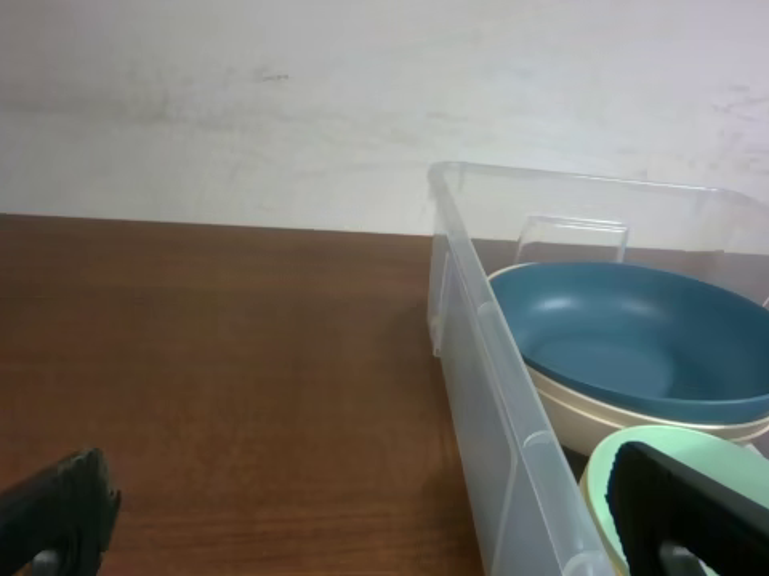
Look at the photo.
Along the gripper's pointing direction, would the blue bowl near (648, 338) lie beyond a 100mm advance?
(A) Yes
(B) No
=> A
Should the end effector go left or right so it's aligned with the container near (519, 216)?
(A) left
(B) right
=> B
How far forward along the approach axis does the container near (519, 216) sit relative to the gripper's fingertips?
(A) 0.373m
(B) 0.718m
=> A
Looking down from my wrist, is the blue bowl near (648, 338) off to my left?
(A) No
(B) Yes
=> A
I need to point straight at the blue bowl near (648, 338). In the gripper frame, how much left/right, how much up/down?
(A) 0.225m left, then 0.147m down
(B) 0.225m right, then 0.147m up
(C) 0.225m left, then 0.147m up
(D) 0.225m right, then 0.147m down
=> D
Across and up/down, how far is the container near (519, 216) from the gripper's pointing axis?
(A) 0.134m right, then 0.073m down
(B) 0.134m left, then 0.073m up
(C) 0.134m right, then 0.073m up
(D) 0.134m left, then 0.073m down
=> A
